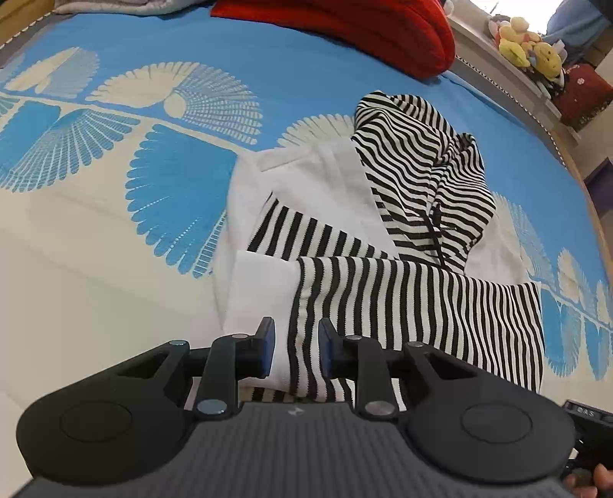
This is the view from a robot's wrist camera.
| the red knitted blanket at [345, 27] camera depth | 0.470 m |
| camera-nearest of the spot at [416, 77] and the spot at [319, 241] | the spot at [319, 241] |
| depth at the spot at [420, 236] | 0.308 m |
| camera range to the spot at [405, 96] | 0.430 m |
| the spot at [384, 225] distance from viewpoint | 0.309 m |
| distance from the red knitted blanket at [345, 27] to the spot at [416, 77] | 0.205 m |
